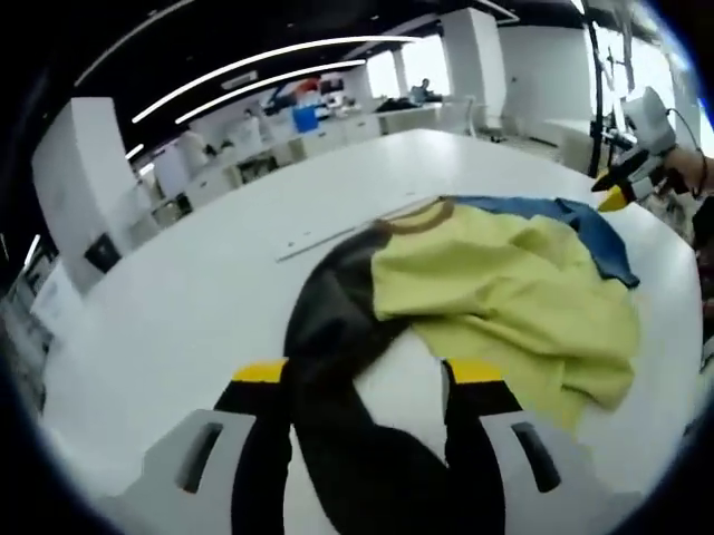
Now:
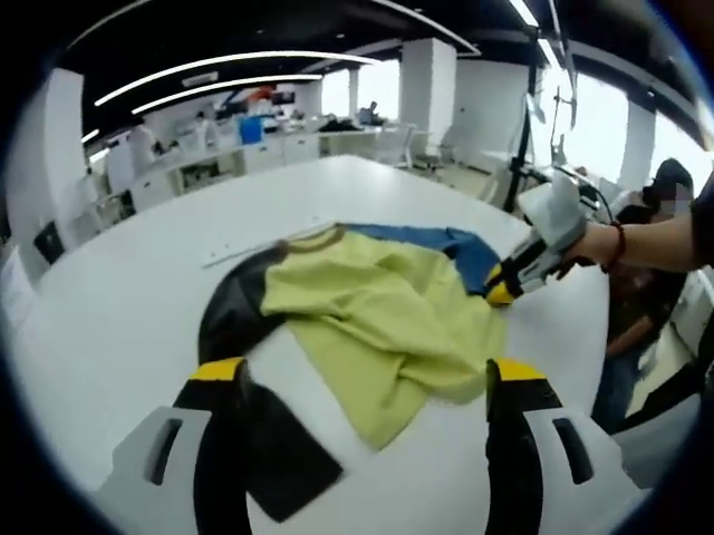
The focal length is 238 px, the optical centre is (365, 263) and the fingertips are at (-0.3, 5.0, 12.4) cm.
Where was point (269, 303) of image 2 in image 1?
[384, 303]
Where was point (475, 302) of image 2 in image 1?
[614, 287]
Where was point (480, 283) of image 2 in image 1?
[611, 264]
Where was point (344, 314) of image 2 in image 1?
[487, 311]
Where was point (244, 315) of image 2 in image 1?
[353, 323]
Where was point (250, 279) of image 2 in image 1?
[349, 271]
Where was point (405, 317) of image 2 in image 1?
[563, 309]
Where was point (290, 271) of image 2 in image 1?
[403, 257]
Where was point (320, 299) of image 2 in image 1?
[453, 292]
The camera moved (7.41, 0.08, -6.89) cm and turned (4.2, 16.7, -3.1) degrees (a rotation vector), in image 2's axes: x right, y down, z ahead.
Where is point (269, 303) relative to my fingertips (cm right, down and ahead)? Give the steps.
Same point in image 1: (384, 303)
Lens distortion: too large to triangulate
Estimated depth ≈ 28.4 cm
Right of the camera ≈ -12.4 cm
Down from the camera ≈ 5.1 cm
From the fingertips = (right, down, depth) - fingertips = (-12.4, 5.1, 28.4) - (-0.3, 5.0, 12.4) = (-12.1, 0.1, 16.0) cm
Is that point where the fingertips would close? no
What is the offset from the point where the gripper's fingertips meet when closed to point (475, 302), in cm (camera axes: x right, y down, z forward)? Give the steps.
Same point in image 1: (614, 287)
Lens distortion: too large to triangulate
Estimated depth ≈ 30.4 cm
Right of the camera ≈ 15.4 cm
Down from the camera ≈ 5.4 cm
From the fingertips = (right, down, depth) - fingertips = (15.4, 5.4, 30.4) - (-0.3, 5.0, 12.4) = (15.7, 0.4, 18.0) cm
Is that point where the fingertips would close? no
